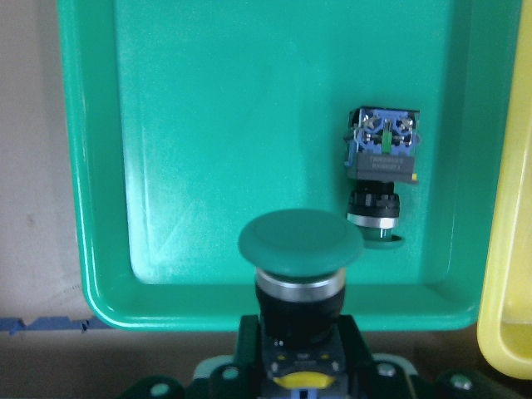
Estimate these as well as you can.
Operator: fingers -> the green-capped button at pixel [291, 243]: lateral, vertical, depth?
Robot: left by 0.4cm, up by 4.8cm, back by 3.2cm
